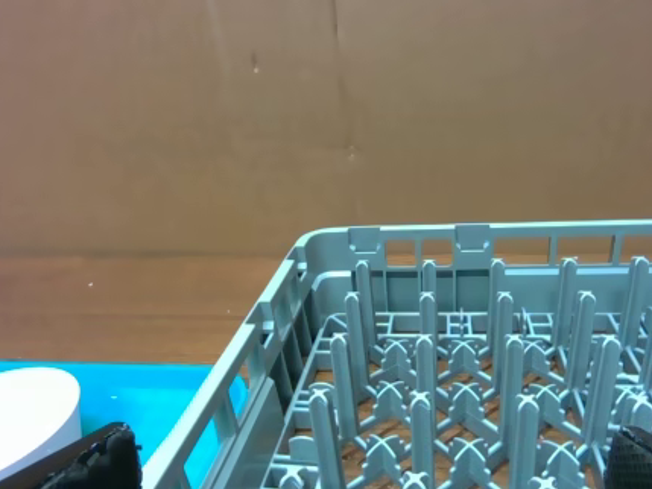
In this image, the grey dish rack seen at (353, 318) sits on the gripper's left.
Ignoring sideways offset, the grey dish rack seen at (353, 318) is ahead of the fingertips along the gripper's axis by 236 millimetres.
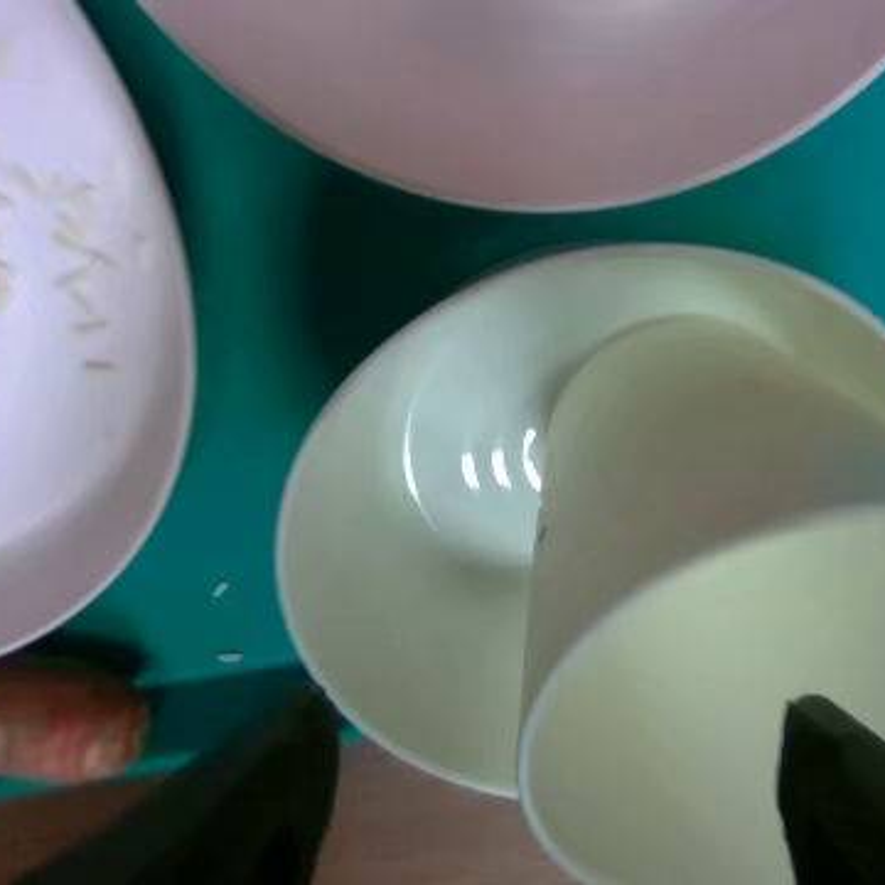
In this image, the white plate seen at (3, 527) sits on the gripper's left.
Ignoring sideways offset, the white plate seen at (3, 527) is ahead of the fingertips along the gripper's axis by 79 millimetres.
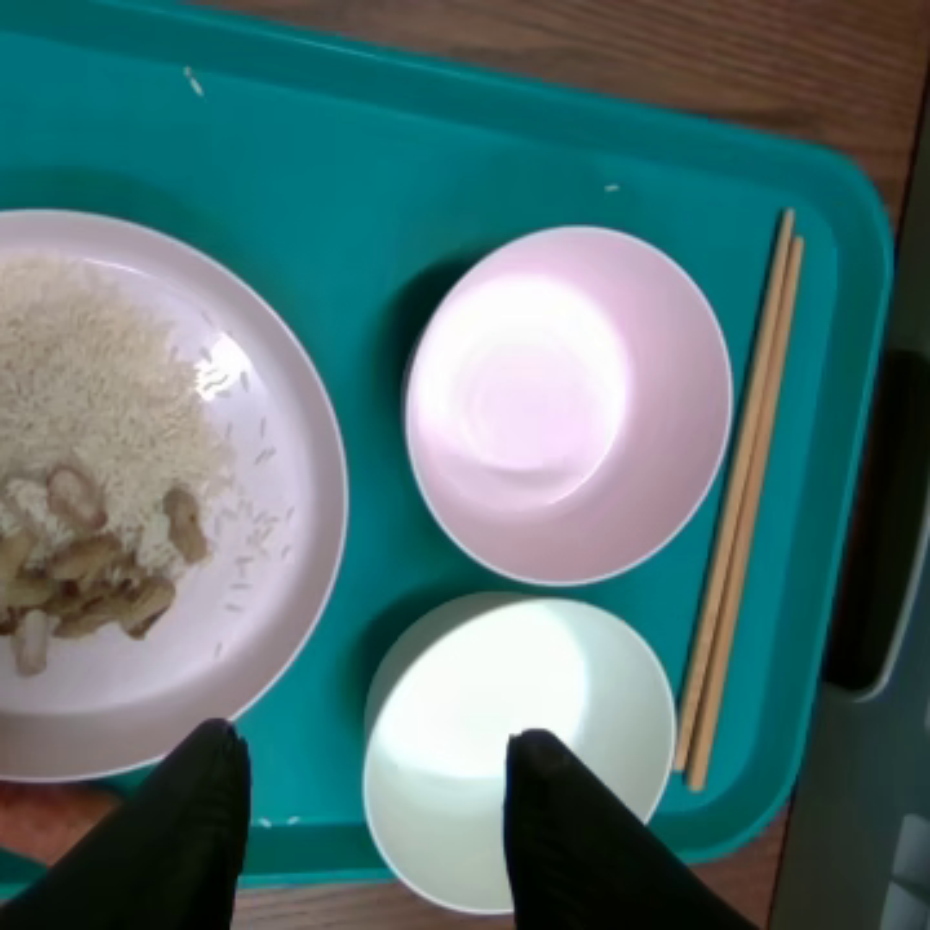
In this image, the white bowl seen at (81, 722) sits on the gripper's left.
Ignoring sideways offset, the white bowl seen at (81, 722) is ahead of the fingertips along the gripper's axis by 155 millimetres.
